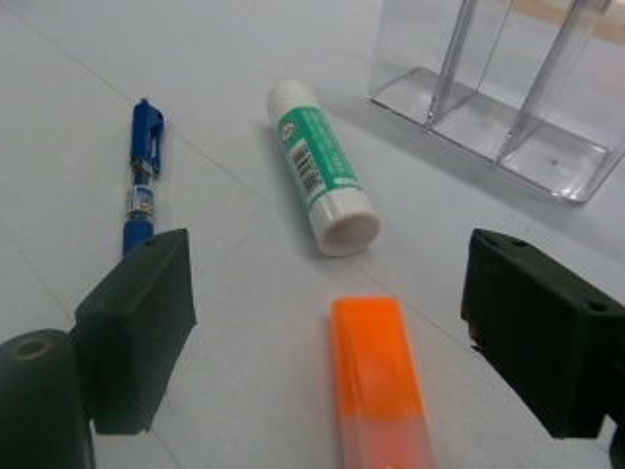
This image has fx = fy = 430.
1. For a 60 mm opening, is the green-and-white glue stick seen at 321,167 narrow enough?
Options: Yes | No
Yes
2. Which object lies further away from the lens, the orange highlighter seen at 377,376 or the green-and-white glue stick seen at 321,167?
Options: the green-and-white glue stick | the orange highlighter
the green-and-white glue stick
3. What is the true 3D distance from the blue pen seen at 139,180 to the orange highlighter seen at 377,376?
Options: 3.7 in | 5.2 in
5.2 in
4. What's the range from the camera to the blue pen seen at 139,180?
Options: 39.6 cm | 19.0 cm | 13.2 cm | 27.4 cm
19.0 cm
